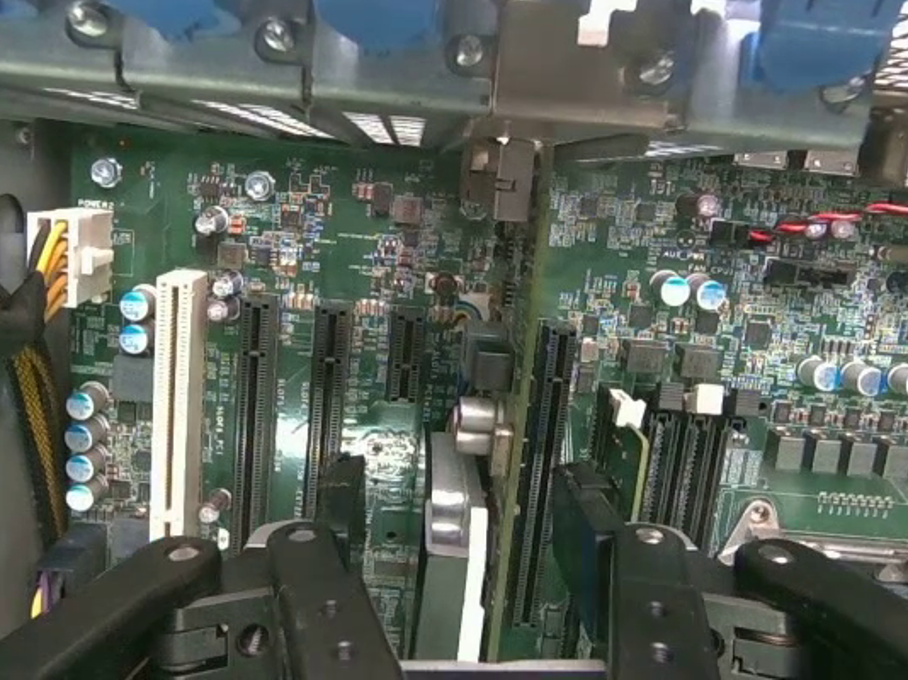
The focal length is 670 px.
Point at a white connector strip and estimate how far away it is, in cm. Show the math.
Position in the image: (182, 288)
Edges: (154, 404), (203, 405)
Span in pixels = √((203 - 154)² + (405 - 404)²) = 49 px
Physical span ≈ 1.3 cm
Depth = focal length × physical span / span in pixels = 670 × 1.3 / 49 = 17.8 cm
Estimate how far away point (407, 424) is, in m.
0.192
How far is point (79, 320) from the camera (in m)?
0.188
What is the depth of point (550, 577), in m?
0.196
